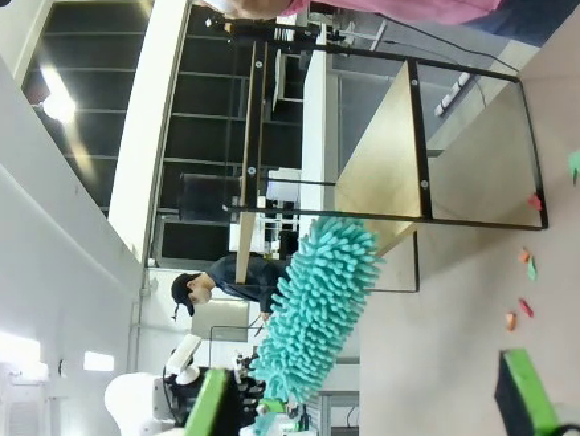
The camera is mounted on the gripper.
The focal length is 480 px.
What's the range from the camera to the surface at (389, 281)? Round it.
roughly 112 cm

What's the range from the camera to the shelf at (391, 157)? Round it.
roughly 58 cm

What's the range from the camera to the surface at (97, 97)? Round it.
roughly 505 cm

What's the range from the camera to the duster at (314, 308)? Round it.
roughly 53 cm

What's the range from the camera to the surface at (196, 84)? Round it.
roughly 540 cm

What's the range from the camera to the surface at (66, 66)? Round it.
roughly 500 cm

